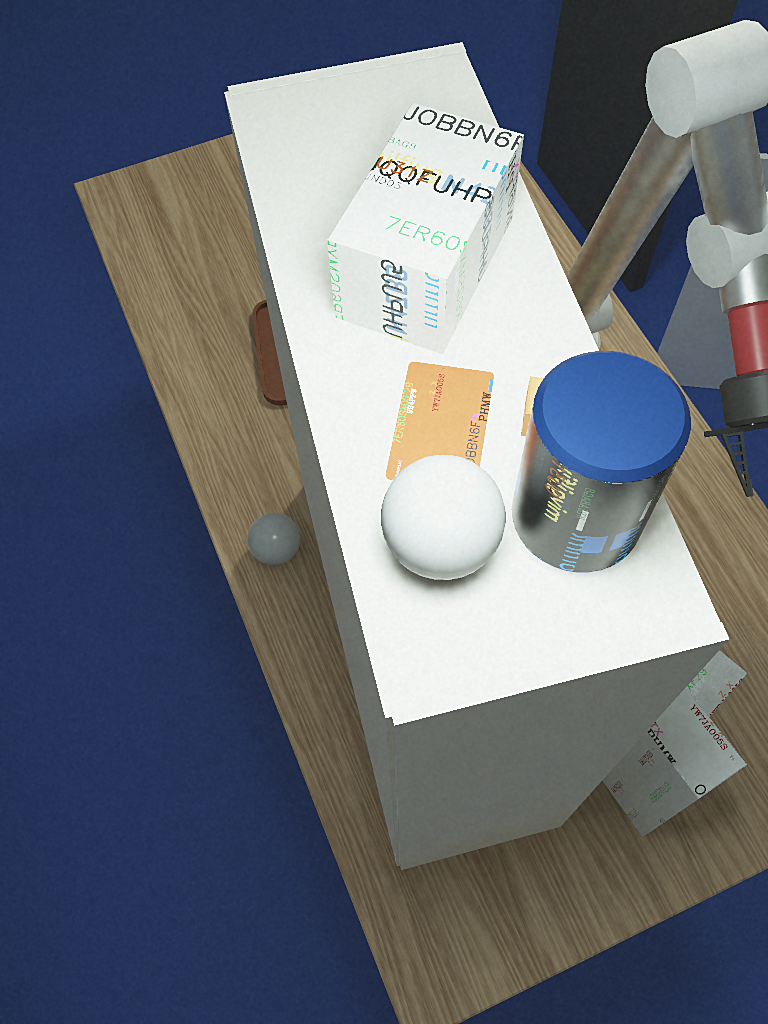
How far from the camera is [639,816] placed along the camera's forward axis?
101.7 cm

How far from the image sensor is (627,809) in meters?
1.042

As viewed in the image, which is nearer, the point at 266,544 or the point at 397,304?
the point at 397,304

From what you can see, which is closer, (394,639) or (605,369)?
(605,369)

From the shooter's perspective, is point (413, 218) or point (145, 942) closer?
point (413, 218)

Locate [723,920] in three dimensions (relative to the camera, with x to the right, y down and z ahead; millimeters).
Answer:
(667, 803, 1844)

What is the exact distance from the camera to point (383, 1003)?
70.50 inches

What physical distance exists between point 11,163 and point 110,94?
1.307ft

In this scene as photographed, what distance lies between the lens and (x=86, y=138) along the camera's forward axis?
113.99 inches

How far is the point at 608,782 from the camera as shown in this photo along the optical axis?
1.055m

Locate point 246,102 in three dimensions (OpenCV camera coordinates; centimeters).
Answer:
(-10.3, -30.7, 70.3)

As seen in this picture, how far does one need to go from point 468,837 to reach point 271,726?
1161mm

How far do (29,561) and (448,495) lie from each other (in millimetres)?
1975

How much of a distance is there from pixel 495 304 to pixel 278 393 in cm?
74.9

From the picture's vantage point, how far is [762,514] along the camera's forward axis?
1.224 metres

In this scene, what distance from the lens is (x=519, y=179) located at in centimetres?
66.0

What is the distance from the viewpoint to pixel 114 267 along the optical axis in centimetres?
144.3
